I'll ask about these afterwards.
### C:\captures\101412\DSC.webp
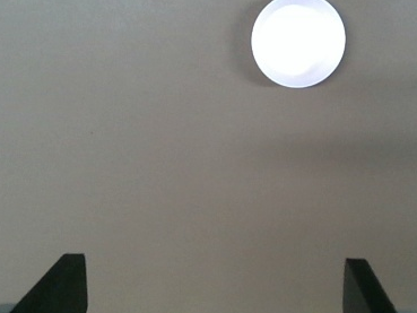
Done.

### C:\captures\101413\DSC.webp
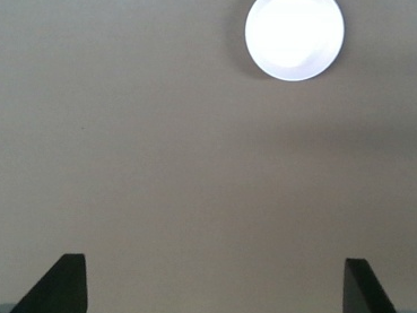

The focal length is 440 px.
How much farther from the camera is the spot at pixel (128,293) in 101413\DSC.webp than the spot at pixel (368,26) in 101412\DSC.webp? 5.0 inches.
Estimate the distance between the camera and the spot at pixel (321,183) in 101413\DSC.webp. 24.2 inches.
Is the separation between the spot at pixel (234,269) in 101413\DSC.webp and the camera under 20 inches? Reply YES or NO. NO.
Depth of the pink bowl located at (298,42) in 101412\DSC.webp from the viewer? 22.8 inches.
